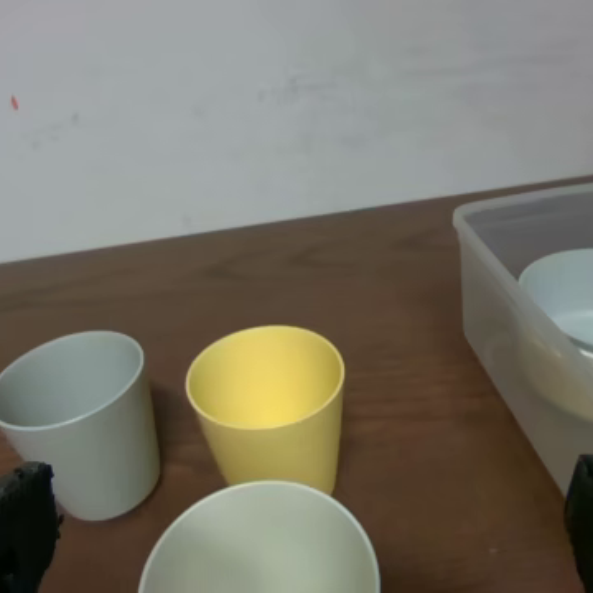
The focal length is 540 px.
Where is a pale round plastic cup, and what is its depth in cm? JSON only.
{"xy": [68, 401], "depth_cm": 30.6}
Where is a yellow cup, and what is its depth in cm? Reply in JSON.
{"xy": [266, 378], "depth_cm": 30.0}
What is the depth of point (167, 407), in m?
0.37
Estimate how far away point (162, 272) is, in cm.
53.2
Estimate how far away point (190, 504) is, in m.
0.30
